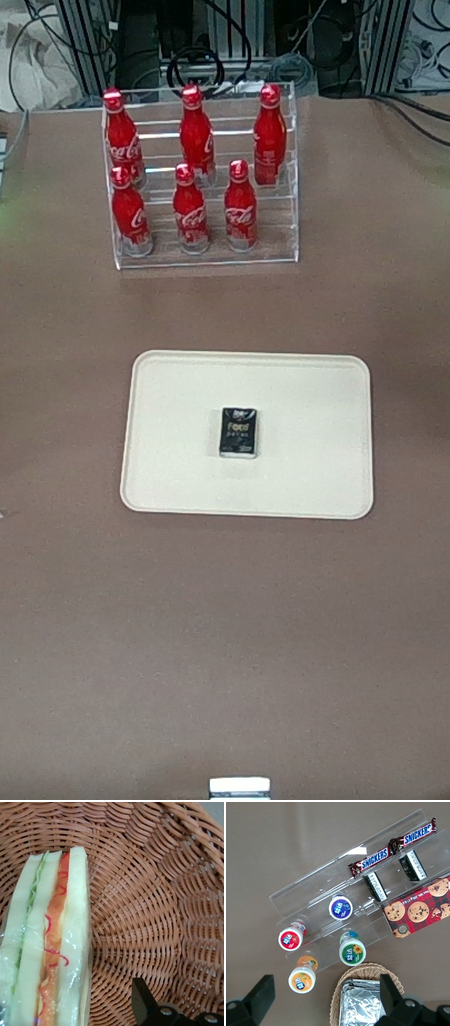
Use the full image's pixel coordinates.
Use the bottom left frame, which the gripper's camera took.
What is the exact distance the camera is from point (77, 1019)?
0.379 ft

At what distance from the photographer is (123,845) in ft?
0.61

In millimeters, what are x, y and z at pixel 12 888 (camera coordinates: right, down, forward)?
(-86, -22, 191)

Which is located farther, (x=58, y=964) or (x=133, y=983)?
(x=133, y=983)

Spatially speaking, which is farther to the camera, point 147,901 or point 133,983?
point 147,901

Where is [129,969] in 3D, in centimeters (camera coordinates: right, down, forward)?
(1.5, 5.0, 20.8)

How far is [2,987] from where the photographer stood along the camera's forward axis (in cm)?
11.5

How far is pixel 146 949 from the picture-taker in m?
0.20

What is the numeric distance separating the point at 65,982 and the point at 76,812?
0.13 metres

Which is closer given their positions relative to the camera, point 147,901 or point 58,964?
point 58,964

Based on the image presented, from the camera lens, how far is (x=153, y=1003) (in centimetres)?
12.0

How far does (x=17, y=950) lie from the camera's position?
4.75 inches

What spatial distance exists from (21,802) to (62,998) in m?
0.14

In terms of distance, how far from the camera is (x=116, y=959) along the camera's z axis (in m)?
0.21

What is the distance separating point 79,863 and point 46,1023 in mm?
98

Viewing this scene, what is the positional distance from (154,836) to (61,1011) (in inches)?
5.20

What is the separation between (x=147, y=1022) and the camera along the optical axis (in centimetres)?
10.4

